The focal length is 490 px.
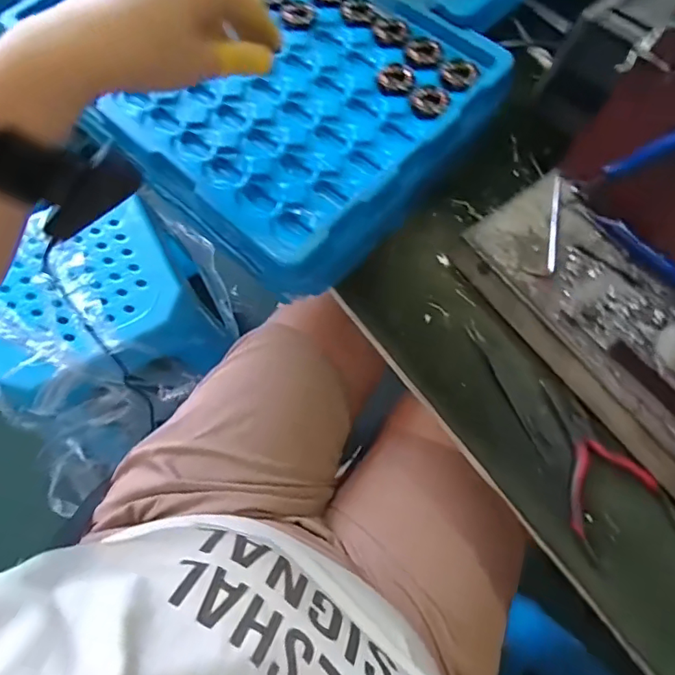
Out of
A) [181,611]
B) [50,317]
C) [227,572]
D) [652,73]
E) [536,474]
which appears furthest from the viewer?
[50,317]

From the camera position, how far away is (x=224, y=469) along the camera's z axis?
476mm

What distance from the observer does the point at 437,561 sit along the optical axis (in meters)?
0.460

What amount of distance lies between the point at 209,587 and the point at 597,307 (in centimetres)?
29.6

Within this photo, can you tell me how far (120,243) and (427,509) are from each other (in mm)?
601

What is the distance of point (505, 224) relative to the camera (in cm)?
37.0

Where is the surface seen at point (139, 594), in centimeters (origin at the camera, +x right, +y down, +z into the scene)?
(-9.1, 11.7, 22.8)

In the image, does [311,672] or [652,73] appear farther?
[652,73]

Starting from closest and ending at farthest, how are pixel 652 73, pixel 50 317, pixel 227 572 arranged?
pixel 227 572, pixel 652 73, pixel 50 317

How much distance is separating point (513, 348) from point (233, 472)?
11.18 inches

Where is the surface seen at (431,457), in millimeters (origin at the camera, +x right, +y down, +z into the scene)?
(90, 115, 482)

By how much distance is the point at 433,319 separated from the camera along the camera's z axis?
0.398 metres

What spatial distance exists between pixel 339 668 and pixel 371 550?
21.6cm

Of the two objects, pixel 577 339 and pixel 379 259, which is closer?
pixel 577 339

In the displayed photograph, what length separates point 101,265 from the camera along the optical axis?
74.3 cm

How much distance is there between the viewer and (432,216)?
42.4 cm

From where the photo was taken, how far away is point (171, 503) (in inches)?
18.03

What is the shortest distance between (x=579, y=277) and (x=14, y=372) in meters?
0.717

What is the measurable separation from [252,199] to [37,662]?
29.3 cm

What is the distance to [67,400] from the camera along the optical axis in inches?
27.69

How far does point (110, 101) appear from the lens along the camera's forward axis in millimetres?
384

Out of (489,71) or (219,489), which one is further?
(219,489)

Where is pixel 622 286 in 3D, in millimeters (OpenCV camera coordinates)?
(199, -37, 343)
